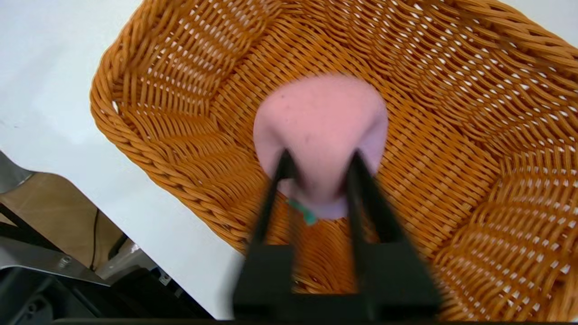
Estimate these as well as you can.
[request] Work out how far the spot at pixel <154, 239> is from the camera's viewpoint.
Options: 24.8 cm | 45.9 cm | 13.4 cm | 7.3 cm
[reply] 24.8 cm
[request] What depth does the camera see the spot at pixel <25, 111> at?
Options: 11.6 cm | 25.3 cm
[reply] 25.3 cm
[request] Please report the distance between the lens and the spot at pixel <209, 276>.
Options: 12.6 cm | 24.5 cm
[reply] 24.5 cm
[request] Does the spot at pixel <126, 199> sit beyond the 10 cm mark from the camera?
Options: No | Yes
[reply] Yes
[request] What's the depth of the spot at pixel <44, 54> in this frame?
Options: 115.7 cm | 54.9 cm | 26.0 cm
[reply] 26.0 cm
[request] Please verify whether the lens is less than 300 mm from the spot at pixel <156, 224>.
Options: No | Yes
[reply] Yes
